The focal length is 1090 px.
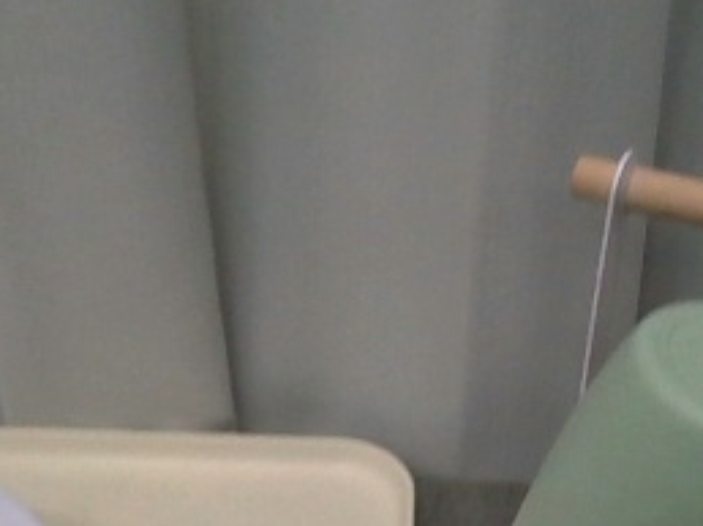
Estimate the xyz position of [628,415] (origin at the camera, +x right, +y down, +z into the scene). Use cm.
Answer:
(6.6, 3.6, 25.5)

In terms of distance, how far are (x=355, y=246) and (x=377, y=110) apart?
0.058 m

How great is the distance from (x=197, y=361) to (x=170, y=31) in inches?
5.65

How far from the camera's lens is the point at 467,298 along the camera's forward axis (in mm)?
428

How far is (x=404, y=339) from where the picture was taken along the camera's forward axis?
449 mm

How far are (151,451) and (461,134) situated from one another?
0.203 meters

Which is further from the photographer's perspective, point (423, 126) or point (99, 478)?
point (99, 478)

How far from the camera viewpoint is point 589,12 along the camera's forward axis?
0.381 metres

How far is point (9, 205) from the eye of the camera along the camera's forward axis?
41.7cm

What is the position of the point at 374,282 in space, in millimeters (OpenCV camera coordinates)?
(10, 8, 441)

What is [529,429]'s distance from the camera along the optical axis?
458mm

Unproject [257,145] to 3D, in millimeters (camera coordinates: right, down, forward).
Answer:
(-36, -44, 431)

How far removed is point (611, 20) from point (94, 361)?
249mm

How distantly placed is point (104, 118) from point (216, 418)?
0.153 metres

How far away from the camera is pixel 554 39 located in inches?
14.97

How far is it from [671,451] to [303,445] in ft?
0.844

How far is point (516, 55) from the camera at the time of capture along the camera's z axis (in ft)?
1.247

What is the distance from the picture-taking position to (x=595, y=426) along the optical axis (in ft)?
0.871

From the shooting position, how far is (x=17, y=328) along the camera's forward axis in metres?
0.452
